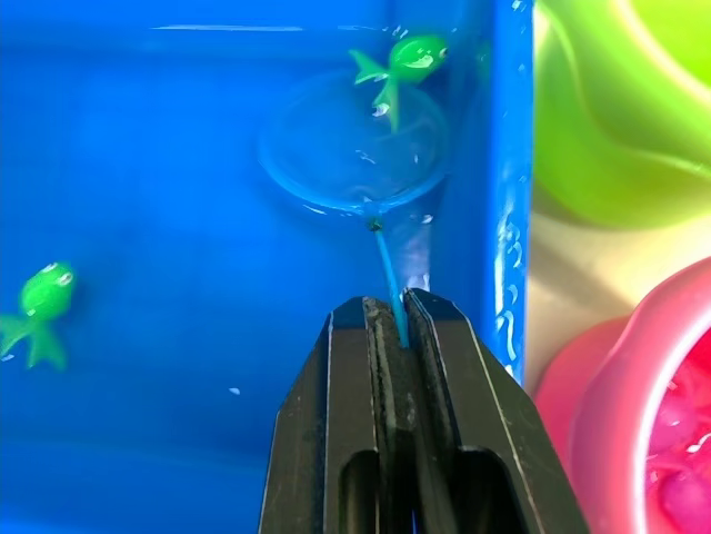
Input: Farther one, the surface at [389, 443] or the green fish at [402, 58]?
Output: the green fish at [402, 58]
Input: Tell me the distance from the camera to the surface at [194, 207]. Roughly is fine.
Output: around 17 centimeters
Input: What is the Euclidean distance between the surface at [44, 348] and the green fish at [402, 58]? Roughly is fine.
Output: around 17 centimeters
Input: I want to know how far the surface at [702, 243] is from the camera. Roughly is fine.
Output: around 18 centimeters
